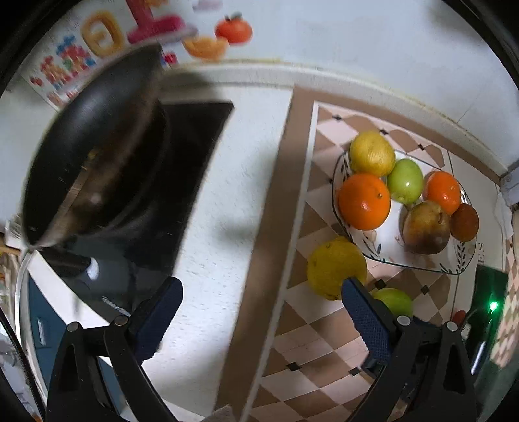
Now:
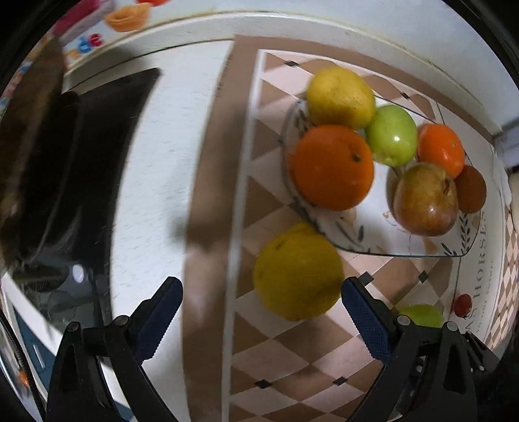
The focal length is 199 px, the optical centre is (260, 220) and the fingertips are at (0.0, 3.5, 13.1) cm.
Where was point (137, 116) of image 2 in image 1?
[216, 139]
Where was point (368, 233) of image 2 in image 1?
[384, 249]
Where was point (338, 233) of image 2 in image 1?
[364, 246]
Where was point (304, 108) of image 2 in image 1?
[347, 158]
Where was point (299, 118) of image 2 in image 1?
[343, 165]
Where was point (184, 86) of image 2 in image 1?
[255, 123]
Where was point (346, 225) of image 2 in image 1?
[369, 242]
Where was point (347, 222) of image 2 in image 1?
[370, 240]
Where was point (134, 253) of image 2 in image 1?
[205, 247]
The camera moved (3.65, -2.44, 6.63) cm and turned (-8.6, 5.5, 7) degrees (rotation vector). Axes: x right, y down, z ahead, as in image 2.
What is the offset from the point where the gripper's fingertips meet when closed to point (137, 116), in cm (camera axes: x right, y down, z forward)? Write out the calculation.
Same point in image 1: (216, 139)
Lens distortion: too large to triangulate
Depth ≈ 17.8 cm
Right of the camera ≈ -14.5 cm
Down from the camera ≈ -12.2 cm
From the fingertips = (right, down, depth) − fingertips = (-14.5, -12.2, 17.8) − (0.0, 3.5, 13.1) = (-14.5, -15.7, 4.7) cm
If I closed now, would that point be between the fingertips? no
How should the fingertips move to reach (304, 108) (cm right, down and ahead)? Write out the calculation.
Same point in image 1: (347, 158)
Lens distortion: too large to triangulate
Depth ≈ 15.1 cm
Right of the camera ≈ 3.8 cm
Down from the camera ≈ -9.8 cm
From the fingertips = (right, down, depth) − fingertips = (3.8, -9.8, 15.1) − (0.0, 3.5, 13.1) = (3.8, -13.3, 2.0) cm
If I closed now, would that point be between the fingertips? no
